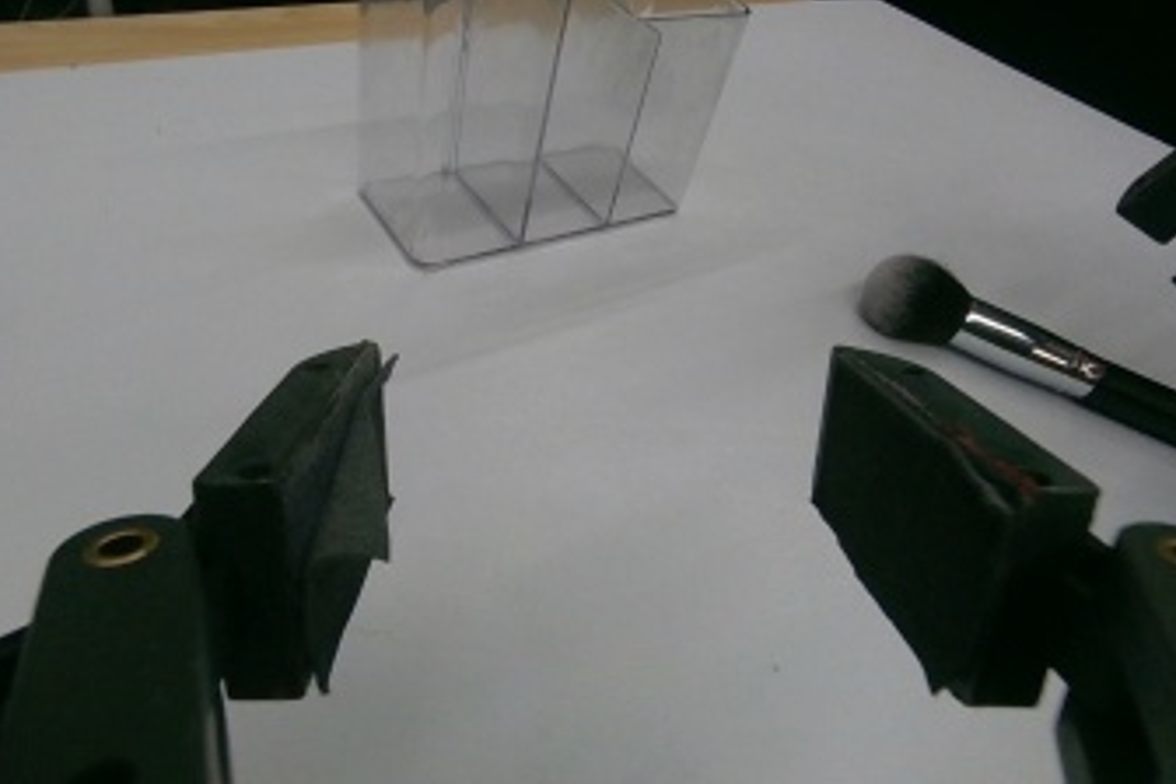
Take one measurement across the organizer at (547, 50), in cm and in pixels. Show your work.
Physical size ≈ 13.3 cm
Opposite edges: (362, 105), (715, 105)
Size in the image = 715 - 362 = 353 px
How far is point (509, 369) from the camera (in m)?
0.247
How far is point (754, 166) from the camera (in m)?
0.377
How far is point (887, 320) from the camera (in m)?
0.289
